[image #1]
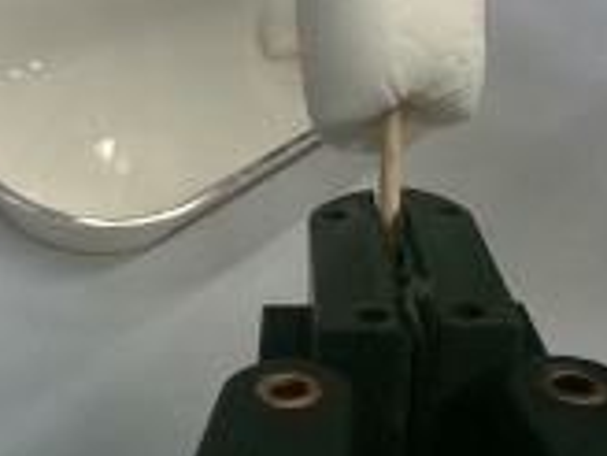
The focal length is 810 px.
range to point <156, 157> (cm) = 20.2
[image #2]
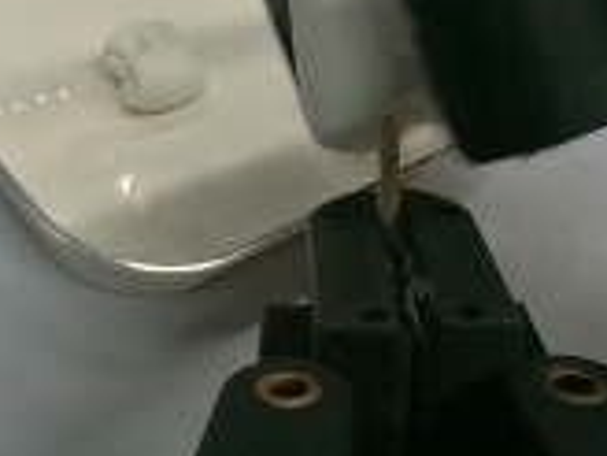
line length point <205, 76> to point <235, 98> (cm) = 1.1
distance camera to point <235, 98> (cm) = 24.0
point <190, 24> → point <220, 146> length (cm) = 5.5
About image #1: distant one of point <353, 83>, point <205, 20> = point <205, 20>
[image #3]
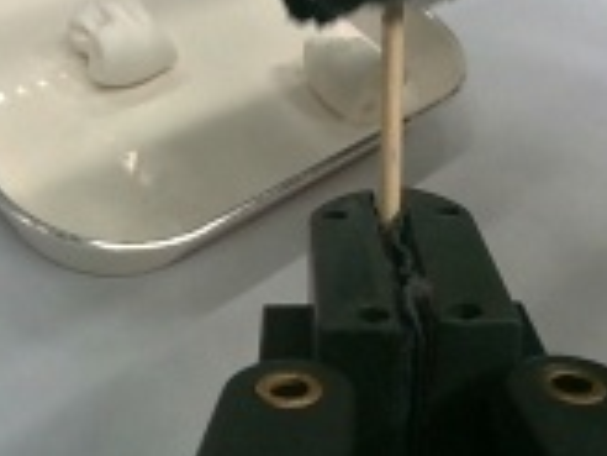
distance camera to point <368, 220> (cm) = 10.4
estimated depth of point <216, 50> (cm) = 24.1
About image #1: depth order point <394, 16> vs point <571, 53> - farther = point <571, 53>
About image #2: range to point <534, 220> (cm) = 25.0
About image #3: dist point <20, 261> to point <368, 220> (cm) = 10.2
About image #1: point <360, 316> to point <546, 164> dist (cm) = 17.8
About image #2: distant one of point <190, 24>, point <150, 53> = point <190, 24>
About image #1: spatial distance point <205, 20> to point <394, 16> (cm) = 15.4
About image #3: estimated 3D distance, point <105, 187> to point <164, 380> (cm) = 5.3
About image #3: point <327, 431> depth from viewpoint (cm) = 6.7
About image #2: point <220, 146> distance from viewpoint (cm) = 22.4
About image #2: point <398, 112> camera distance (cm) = 10.0
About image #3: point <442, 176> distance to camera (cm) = 23.4
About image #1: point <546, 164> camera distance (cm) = 24.4
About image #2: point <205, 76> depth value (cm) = 23.6
